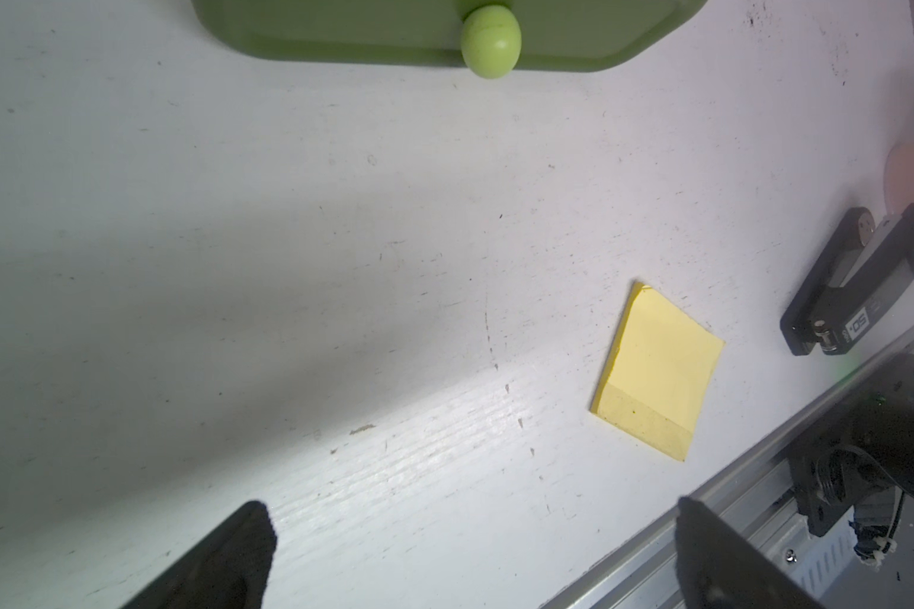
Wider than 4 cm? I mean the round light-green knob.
No.
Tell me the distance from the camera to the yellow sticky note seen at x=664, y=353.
24.1 cm.
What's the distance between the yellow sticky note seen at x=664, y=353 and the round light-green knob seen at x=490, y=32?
18.8 cm.
